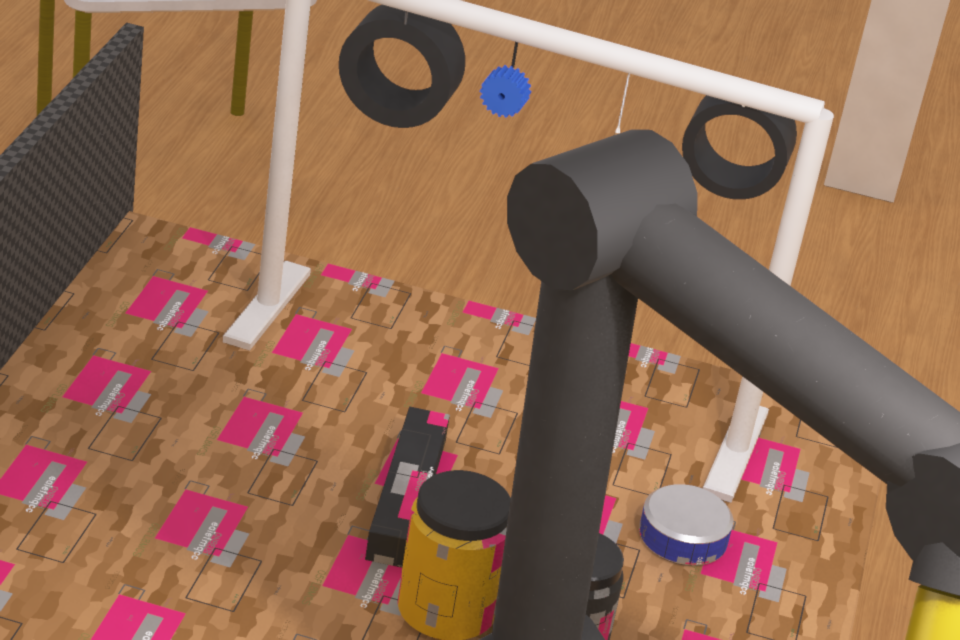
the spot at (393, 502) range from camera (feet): 6.8
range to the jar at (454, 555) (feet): 6.3
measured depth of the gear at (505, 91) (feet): 6.9
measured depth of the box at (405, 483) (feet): 6.8
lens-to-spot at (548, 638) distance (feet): 5.7
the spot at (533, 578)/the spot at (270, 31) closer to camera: spot at (533, 578)
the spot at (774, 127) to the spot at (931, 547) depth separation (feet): 1.8
